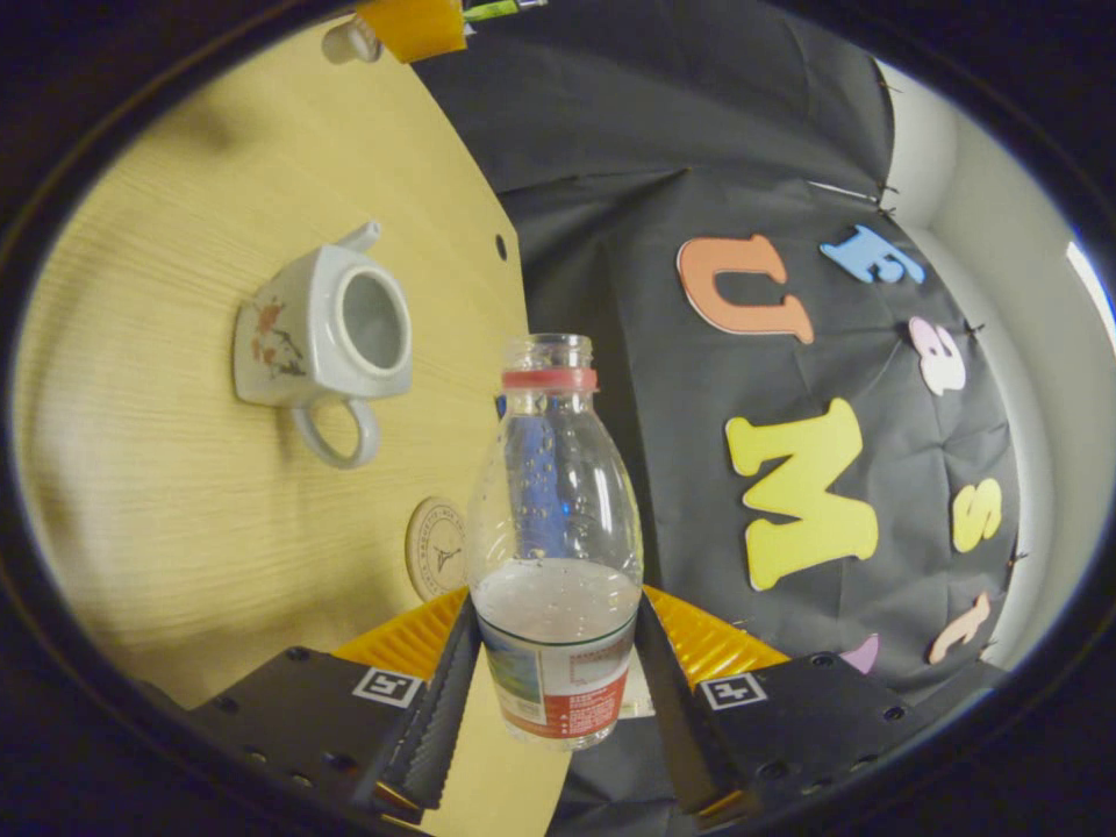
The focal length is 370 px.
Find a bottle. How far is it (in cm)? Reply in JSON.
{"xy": [553, 548], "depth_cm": 10.4}
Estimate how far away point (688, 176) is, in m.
0.918
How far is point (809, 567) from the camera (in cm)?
55.7
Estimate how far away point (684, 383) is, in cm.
71.6
